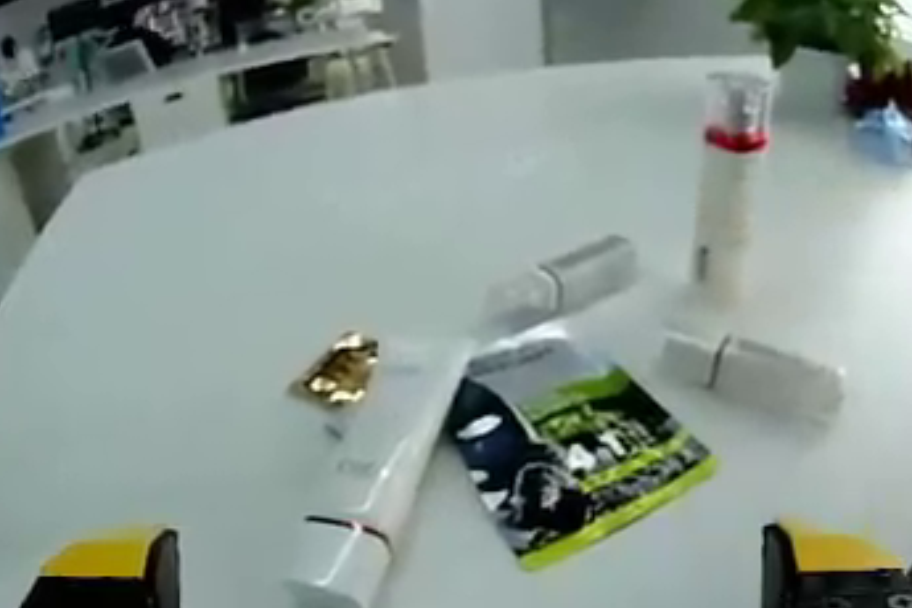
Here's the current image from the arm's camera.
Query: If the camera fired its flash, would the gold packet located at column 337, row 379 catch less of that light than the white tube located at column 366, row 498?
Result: yes
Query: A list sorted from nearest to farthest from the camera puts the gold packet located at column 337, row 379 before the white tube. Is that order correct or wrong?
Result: wrong
